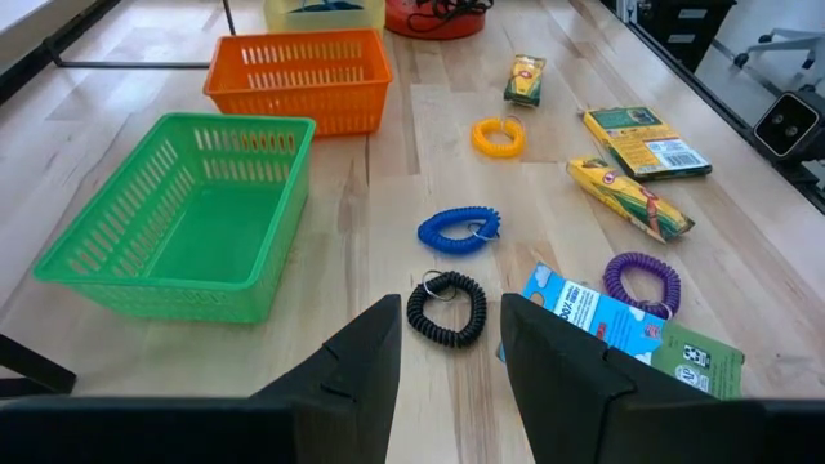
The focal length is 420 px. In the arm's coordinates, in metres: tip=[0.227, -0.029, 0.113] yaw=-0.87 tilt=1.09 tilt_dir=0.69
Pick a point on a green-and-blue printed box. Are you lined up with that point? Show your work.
Green-and-blue printed box: pixel (694, 358)
Spot straight below the gripper: (431, 454)
Gap right in the image ≈ 0.136 m
Gap up in the image ≈ 0.039 m
Image right, in the arm's axes = (cos(yaw), sin(yaw)) = (cos(-0.87), sin(-0.87)) = (0.645, -0.764)
Image up, in the arm's axes = (-sin(yaw), cos(yaw)) = (0.764, 0.645)
Move = gap right × image right + gap up × image up = 0.136 × (0.645, -0.764) + 0.039 × (0.764, 0.645) = (0.118, -0.079) m
New position = tip + move = (0.227, -0.029) + (0.118, -0.079) = (0.345, -0.108) m
Length of the move = √(0.118² + (-0.079)²) = 0.142 m
Lined up (within 0.02 m)? 0.142 ≥ 0.02, so no
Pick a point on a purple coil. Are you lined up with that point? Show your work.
Purple coil: pixel (642, 259)
Spot straight below the gripper: (431, 454)
Gap right in the image ≈ 0.149 m
Gap up in the image ≈ 0.123 m
Image right, in the arm's axes = (cos(yaw), sin(yaw)) = (cos(-0.87), sin(-0.87)) = (0.645, -0.764)
Image up, in the arm's axes = (-sin(yaw), cos(yaw)) = (0.764, 0.645)
Move = gap right × image right + gap up × image up = 0.149 × (0.645, -0.764) + 0.123 × (0.764, 0.645) = (0.190, -0.035) m
New position = tip + move = (0.227, -0.029) + (0.190, -0.035) = (0.417, -0.064) m
Length of the move = √(0.190² + (-0.035)²) = 0.193 m
Lined up (within 0.02 m)? 0.193 ≥ 0.02, so no
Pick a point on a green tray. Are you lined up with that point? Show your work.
Green tray: pixel (170, 250)
Spot straight below the gripper: (431, 454)
Gap right in the image ≈ -0.177 m
Gap up in the image ≈ 0.126 m
Image right, in the arm's axes = (cos(yaw), sin(yaw)) = (cos(-0.87), sin(-0.87)) = (0.645, -0.764)
Image up, in the arm's axes = (-sin(yaw), cos(yaw)) = (0.764, 0.645)
Move = gap right × image right + gap up × image up = -0.177 × (0.645, -0.764) + 0.126 × (0.764, 0.645) = (-0.018, 0.216) m
New position = tip + move = (0.227, -0.029) + (-0.018, 0.216) = (0.209, 0.187) m
Length of the move = √((-0.018)² + 0.216²) = 0.217 m
Lined up (within 0.02 m)? 0.217 ≥ 0.02, so no
